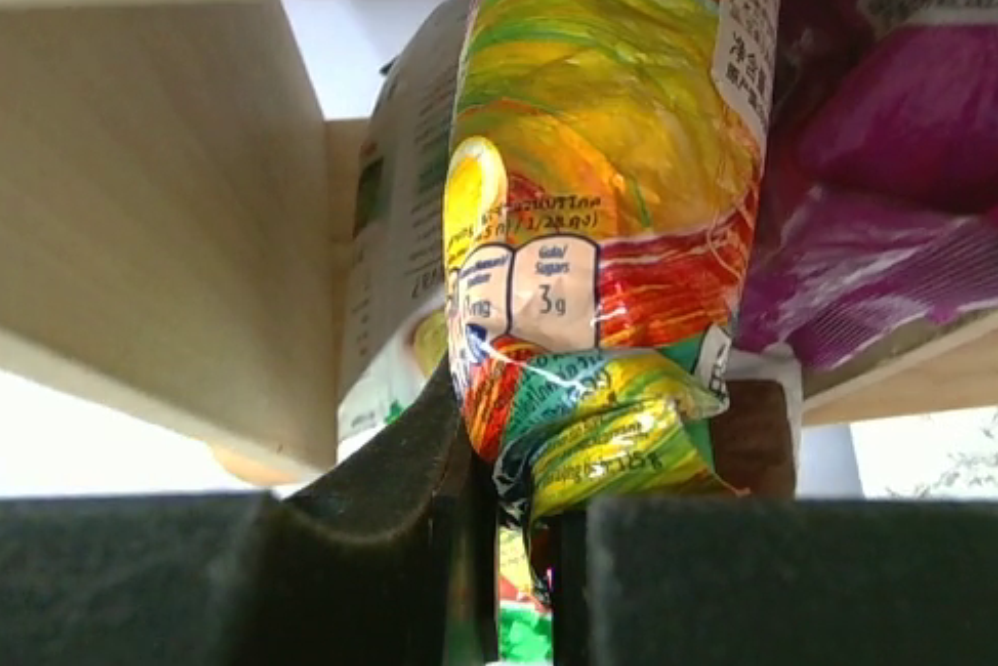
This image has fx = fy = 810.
Looking down the gripper's axis, the fingertips are behind the purple bag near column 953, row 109 by 22 millimeters.
To bring the tool in line with the purple bag, nudge it right.
